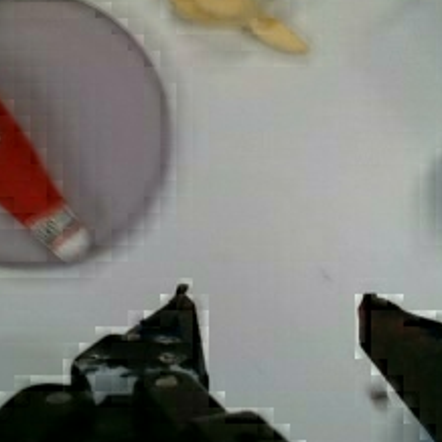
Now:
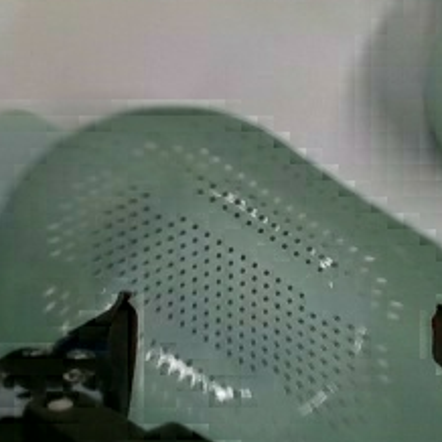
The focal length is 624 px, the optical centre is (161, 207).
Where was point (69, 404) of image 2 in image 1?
on the gripper
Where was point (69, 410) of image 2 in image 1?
on the gripper
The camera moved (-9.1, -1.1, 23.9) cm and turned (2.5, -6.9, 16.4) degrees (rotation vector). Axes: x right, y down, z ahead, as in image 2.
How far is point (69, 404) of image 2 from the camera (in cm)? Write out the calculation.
In image 1: it moves with the camera, so can't triangulate
Depth by eye ~ 10.1 cm
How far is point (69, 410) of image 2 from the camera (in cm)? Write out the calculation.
In image 1: it moves with the camera, so can't triangulate
Depth by eye ~ 9.9 cm
